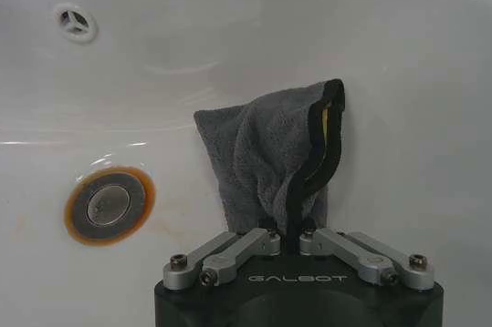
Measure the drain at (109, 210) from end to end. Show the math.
Physical size ≈ 5.8 cm
Opposite edges: (109, 169), (109, 242)
Size in pixels = 242 − 169 = 73 px
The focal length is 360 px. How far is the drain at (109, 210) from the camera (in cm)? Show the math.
Distance = focal length × physical size / size in pixels = 360 × 5.8 / 73 = 28.6 cm
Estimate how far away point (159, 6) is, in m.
0.221
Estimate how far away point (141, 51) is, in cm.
23.9
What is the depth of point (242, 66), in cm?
24.3
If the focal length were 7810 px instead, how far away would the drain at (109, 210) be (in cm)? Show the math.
Distance = focal length × physical size / size in pixels = 7810 × 5.8 / 73 = 620.5 cm
